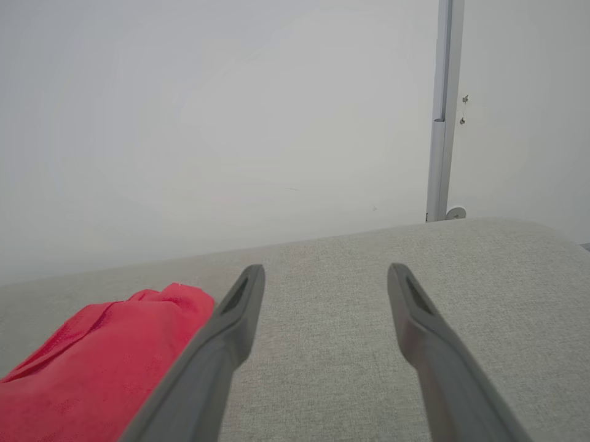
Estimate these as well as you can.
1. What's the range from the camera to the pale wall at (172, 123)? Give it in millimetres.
Approx. 496 mm
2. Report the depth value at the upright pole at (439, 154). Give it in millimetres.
Approx. 571 mm
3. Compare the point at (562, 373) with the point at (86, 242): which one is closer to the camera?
The point at (562, 373)
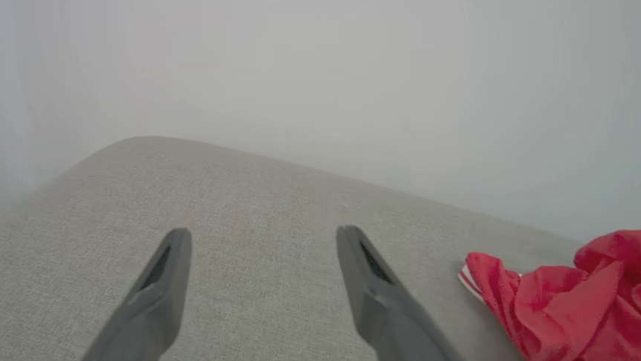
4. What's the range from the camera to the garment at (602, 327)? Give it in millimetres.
Approx. 249 mm
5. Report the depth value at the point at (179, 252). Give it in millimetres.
Approx. 89 mm
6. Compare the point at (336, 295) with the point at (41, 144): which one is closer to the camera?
The point at (336, 295)
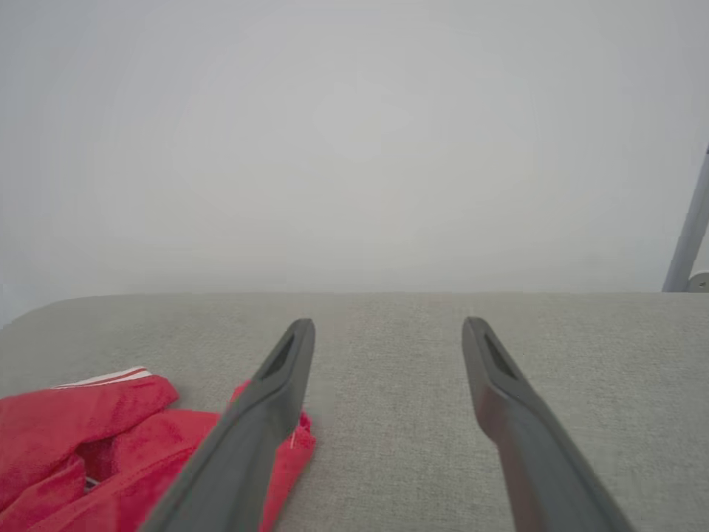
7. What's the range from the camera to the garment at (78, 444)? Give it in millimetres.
Approx. 264 mm
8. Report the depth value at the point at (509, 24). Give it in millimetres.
Approx. 395 mm
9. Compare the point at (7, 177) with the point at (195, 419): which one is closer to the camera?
The point at (195, 419)
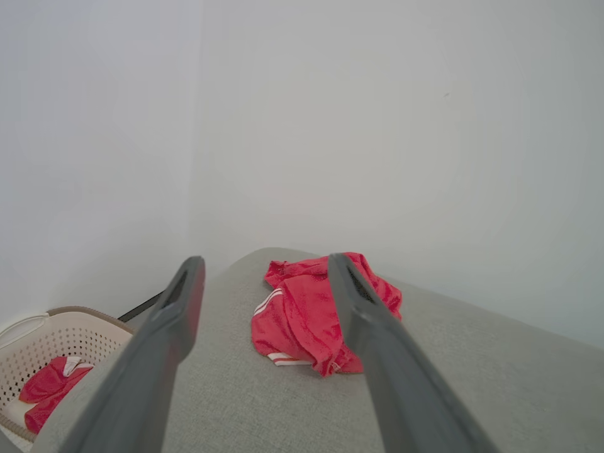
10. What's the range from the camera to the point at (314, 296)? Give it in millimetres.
Approx. 340 mm
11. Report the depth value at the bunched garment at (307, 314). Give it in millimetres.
Approx. 331 mm
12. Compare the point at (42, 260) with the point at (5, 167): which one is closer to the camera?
The point at (5, 167)
